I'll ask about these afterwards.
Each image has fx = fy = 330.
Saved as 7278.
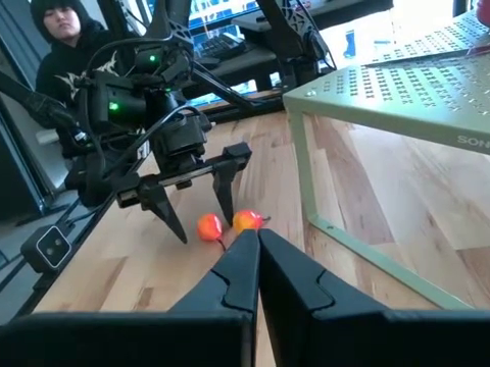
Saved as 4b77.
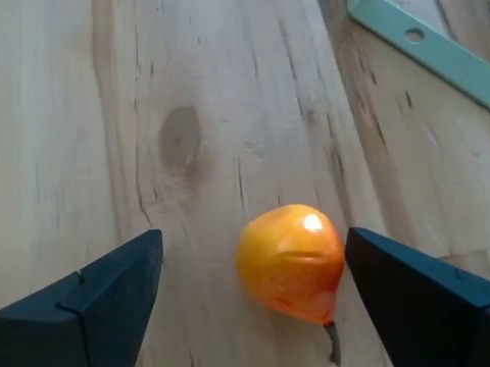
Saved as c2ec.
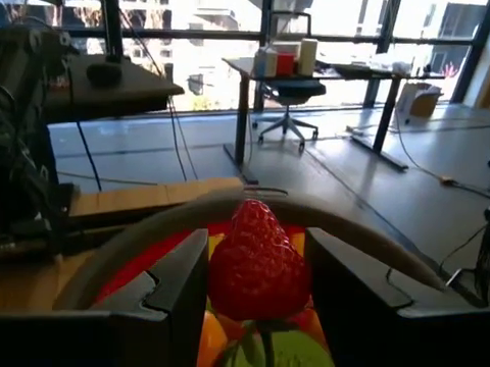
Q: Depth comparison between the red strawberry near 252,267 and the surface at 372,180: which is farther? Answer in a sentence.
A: Given the red strawberry near 252,267 and the surface at 372,180, the farther one from the lens is the surface at 372,180.
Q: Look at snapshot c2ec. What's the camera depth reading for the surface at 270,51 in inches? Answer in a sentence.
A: The range from the camera to the surface at 270,51 is 81.0 inches.
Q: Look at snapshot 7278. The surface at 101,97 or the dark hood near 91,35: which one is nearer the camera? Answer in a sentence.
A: Of the surface at 101,97 and the dark hood near 91,35, the one in front from the camera's view is the surface at 101,97.
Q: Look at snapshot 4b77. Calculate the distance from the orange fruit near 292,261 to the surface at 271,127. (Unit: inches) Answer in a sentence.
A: The orange fruit near 292,261 and the surface at 271,127 sit about 2.2 inches from each other.
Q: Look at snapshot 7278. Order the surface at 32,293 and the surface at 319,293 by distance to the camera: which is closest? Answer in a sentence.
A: Of the surface at 32,293 and the surface at 319,293, nearest the camera position is the surface at 319,293.
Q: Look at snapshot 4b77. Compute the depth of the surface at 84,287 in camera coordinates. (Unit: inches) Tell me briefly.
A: The scene depth at the surface at 84,287 is 2.5 inches.
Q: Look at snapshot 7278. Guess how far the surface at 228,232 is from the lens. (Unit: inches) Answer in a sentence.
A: The z-distance from the camera to the surface at 228,232 is 16.1 inches.
